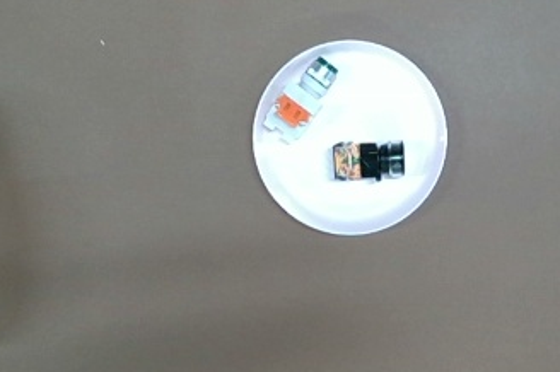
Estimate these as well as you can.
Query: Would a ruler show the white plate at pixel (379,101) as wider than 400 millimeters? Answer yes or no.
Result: No
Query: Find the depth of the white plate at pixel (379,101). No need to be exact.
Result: About 64 centimeters
